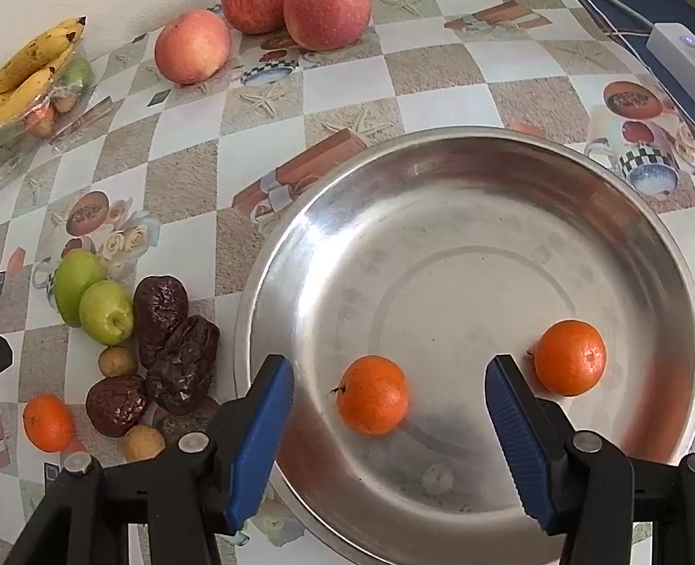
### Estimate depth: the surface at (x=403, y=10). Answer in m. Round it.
0.33 m.

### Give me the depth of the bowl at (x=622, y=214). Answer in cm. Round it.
19 cm.

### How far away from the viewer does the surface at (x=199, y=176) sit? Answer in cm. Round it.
28 cm.

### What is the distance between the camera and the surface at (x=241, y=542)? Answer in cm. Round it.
18 cm.

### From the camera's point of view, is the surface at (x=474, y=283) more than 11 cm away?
Yes.

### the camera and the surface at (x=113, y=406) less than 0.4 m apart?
Yes.

